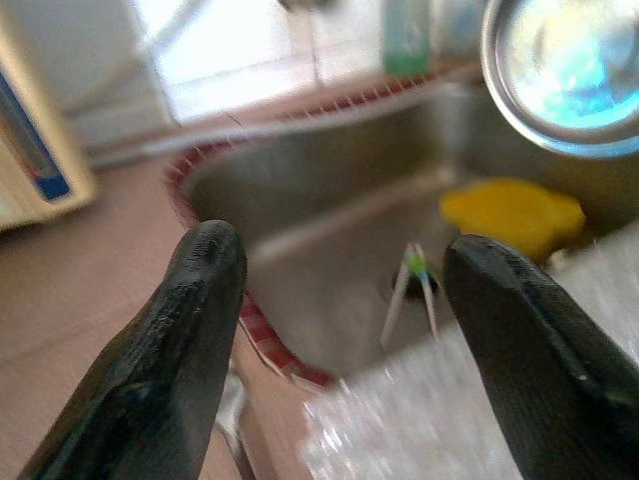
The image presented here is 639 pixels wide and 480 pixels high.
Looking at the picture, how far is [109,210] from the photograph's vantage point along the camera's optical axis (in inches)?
12.81

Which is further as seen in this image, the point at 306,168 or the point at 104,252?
the point at 306,168

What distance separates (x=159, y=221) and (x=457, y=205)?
1.067 feet

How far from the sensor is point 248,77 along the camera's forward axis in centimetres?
47.5

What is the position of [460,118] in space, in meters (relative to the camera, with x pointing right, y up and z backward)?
(0.179, 0.157, -0.528)

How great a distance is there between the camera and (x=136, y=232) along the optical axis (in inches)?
11.79

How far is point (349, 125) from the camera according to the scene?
46.9 centimetres

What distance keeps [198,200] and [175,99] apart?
0.140m

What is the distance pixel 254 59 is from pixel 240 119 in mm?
77

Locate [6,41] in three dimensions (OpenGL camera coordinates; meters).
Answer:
(-0.181, 0.111, -0.227)

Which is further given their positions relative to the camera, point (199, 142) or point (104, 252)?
point (199, 142)

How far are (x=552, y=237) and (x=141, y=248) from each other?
1.323ft

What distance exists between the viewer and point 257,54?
1.539 ft

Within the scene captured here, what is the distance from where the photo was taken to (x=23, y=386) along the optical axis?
20.3cm

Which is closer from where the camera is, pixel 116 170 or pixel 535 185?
pixel 116 170

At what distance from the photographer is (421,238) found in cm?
50.1

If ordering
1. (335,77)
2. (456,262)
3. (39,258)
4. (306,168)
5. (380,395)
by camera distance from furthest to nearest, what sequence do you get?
(335,77)
(306,168)
(39,258)
(380,395)
(456,262)

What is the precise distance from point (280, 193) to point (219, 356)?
39.6 centimetres

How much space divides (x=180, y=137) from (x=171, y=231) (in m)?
0.163

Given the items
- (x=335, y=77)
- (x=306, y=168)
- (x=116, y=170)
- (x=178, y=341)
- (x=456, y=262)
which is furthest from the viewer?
(x=335, y=77)

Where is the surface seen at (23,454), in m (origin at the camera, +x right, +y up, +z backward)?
(-0.134, -0.096, -0.177)

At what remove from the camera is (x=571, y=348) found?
63 millimetres

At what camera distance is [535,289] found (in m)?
0.074
